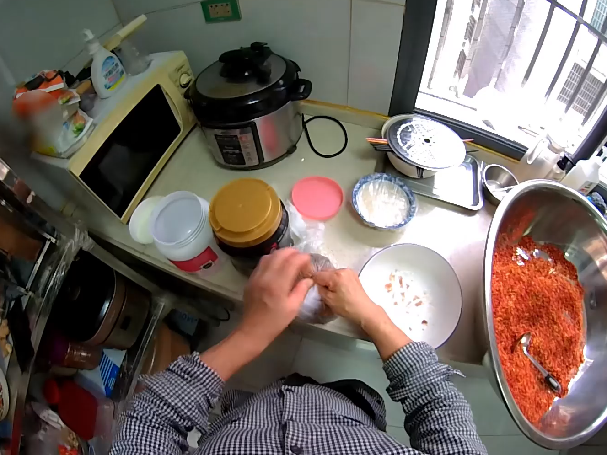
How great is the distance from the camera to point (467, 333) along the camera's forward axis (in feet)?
1.77

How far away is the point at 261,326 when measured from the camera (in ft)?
1.10

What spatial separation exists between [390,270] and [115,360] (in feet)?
2.98

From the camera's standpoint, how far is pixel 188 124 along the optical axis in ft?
2.46

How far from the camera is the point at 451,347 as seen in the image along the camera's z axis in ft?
1.63

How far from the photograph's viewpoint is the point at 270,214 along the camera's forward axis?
45.2cm

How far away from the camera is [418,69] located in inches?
22.81

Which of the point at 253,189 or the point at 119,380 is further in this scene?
the point at 119,380

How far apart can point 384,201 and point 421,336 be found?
0.997ft

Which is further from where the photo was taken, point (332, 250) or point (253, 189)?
point (332, 250)

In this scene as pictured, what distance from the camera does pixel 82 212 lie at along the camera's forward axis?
0.68 meters

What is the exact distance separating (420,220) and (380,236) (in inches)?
4.60

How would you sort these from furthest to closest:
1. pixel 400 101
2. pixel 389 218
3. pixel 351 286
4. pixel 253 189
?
pixel 400 101 → pixel 389 218 → pixel 253 189 → pixel 351 286

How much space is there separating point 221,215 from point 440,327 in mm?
471

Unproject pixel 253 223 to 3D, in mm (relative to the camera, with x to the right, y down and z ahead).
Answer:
(-79, -6, 441)

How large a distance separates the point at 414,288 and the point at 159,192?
0.70 metres

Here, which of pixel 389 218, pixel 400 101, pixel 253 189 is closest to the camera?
pixel 253 189

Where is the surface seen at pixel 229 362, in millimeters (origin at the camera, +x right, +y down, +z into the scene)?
(-90, 167, 313)

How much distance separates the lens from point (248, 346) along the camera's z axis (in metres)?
0.33

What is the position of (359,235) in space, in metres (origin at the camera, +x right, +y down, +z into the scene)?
(0.127, 0.018, 0.631)

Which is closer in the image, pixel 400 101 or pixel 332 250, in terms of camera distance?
pixel 332 250

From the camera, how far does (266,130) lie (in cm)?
68.0

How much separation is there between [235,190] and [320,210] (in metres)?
0.24
